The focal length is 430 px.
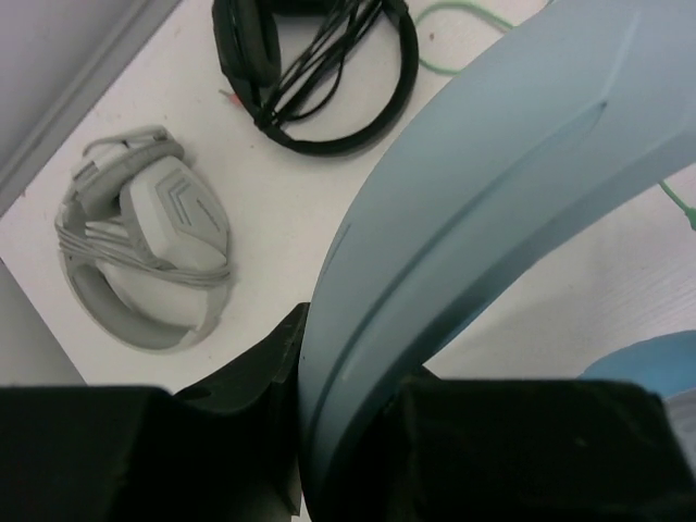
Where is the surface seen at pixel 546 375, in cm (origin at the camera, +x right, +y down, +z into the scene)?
(17.8, 9.9, 38.5)

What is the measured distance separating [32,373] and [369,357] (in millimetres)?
716

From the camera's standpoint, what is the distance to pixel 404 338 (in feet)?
0.210

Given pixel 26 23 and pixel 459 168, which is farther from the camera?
pixel 26 23

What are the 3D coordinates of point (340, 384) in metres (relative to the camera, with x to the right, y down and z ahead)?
(-0.002, 0.019, 0.070)

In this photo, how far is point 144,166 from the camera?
380mm

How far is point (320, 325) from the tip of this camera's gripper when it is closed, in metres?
0.072

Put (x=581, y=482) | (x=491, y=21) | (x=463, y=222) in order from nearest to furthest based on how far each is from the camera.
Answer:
(x=581, y=482)
(x=463, y=222)
(x=491, y=21)

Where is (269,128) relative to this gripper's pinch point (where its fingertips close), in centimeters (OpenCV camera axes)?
(-6.7, -14.0, 23.0)

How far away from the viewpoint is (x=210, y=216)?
40.6 centimetres

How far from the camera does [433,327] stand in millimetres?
64

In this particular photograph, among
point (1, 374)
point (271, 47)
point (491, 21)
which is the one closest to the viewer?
point (491, 21)

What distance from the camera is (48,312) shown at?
536mm

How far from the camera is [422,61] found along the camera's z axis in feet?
1.241

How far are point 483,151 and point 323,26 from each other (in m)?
0.362

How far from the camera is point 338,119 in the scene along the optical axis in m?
0.404

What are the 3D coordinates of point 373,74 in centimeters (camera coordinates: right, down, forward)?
(2.1, -17.8, 39.1)

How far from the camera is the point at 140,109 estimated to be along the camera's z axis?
464 mm

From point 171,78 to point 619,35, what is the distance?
48.1 cm

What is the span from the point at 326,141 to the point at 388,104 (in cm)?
6.3

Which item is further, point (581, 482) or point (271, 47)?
point (271, 47)

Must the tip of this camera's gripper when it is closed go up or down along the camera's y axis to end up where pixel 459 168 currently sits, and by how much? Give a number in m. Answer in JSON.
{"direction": "up", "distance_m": 0.032}

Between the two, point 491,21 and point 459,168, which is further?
point 491,21

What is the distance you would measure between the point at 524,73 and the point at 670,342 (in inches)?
6.05

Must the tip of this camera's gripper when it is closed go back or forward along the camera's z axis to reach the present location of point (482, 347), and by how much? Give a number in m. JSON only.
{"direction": "forward", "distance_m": 0.248}

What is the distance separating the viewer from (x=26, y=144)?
54.1 centimetres

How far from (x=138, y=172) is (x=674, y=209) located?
0.456 m
